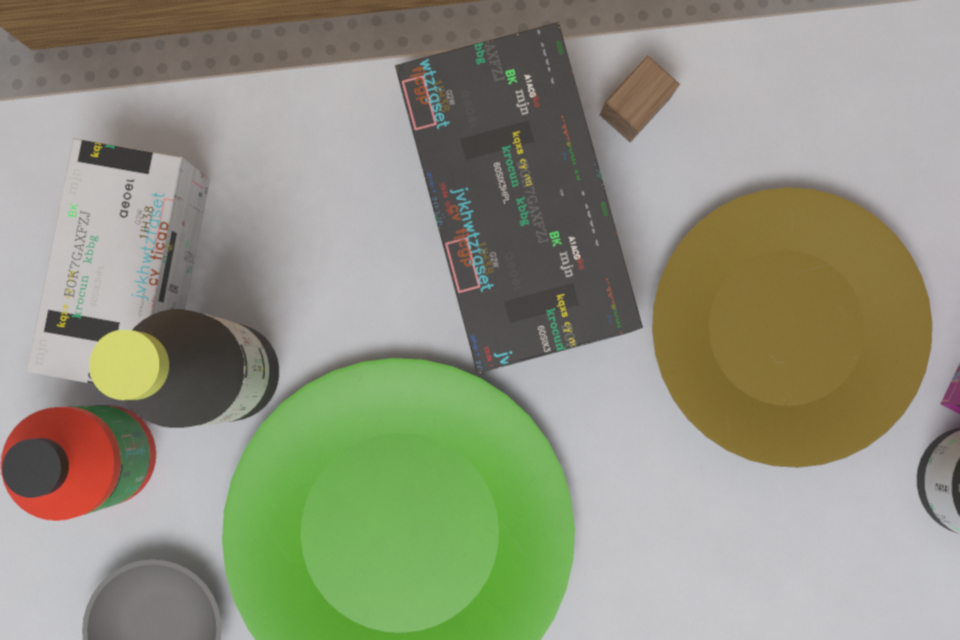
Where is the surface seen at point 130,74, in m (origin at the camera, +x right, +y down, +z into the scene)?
(-0.399, -0.280, 1.431)

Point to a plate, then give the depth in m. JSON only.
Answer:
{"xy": [792, 327], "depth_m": 0.765}

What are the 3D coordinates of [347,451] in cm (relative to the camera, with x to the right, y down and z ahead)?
(-8.0, 8.0, 76.1)

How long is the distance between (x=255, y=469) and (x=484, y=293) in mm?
178

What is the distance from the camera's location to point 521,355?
701 millimetres

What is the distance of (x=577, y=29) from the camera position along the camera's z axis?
1434 mm

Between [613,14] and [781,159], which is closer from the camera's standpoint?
[781,159]

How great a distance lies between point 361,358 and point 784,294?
0.262 metres

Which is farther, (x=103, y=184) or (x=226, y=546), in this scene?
(x=226, y=546)

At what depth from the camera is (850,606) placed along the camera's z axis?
29.91 inches

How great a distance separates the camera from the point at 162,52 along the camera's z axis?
4.699 feet

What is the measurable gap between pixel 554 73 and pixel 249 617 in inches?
14.35

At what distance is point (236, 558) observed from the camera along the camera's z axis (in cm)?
74.5

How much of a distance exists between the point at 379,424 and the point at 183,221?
0.167 metres

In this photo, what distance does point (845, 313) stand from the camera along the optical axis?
0.766m

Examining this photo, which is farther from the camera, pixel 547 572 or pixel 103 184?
pixel 547 572

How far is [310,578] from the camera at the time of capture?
0.756 meters

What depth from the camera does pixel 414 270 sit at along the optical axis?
0.771m
